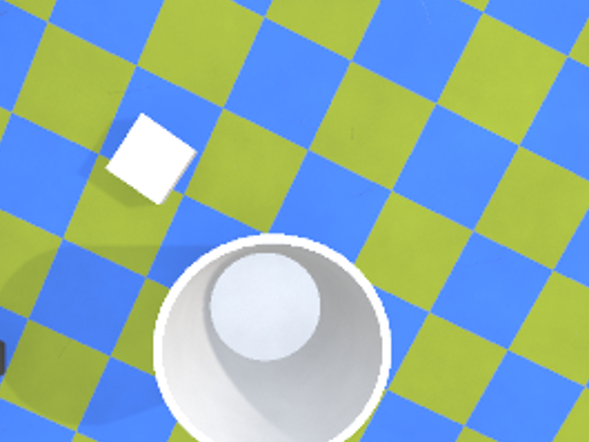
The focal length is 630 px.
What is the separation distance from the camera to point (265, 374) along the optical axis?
0.940 feet

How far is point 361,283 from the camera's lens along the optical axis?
21.9 centimetres

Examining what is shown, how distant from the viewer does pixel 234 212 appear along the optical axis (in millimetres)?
300

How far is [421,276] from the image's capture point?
0.31 metres

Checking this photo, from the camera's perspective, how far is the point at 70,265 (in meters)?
0.30

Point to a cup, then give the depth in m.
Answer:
(272, 349), 0.301 m

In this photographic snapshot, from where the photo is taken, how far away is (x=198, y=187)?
0.978 ft

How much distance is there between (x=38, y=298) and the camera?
0.29 m

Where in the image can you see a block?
(152, 158)
